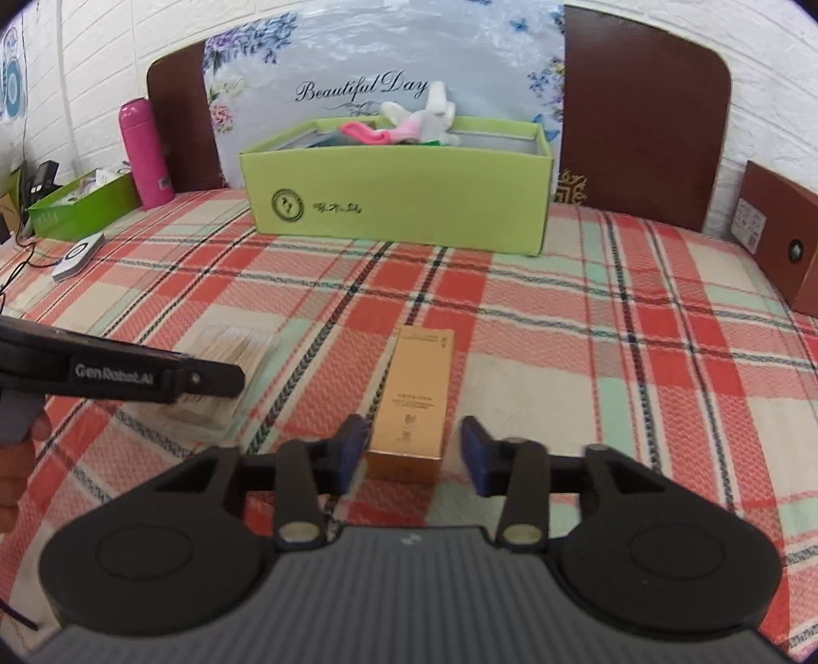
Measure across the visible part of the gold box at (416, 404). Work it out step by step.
Actual span ≈ 2.7 cm
Edges: (380, 400), (447, 408)
Apparent span = √((447 − 380)² + (408 − 400)²) = 67 px
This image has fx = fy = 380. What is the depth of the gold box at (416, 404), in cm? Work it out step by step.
Depth = focal length × actual span / apparent span = 380 × 2.7 / 67 = 15.3 cm
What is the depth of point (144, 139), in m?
0.44
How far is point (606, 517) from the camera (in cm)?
5.5
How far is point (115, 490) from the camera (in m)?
0.15
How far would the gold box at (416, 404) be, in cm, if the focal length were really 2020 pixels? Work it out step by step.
Depth = focal length × actual span / apparent span = 2020 × 2.7 / 67 = 81.4 cm
